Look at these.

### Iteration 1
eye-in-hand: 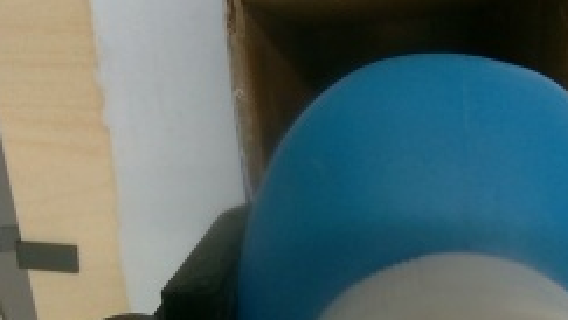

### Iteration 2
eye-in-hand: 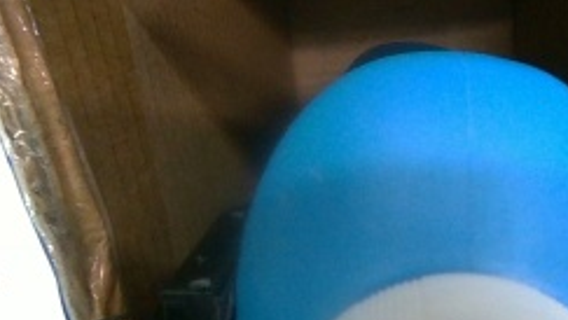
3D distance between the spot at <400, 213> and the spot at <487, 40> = 18.8 centimeters
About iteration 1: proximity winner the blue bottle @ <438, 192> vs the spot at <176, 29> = The blue bottle @ <438, 192>
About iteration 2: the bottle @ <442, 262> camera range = 6.4 centimeters
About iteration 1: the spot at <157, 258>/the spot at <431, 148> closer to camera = The spot at <431, 148>
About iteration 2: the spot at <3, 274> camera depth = 32.7 centimeters
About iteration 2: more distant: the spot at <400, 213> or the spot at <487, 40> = The spot at <487, 40>
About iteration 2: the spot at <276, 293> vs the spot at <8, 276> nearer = The spot at <276, 293>
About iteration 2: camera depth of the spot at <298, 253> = 7.1 centimeters
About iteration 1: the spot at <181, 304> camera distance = 7.6 centimeters
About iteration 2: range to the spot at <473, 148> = 6.5 centimeters
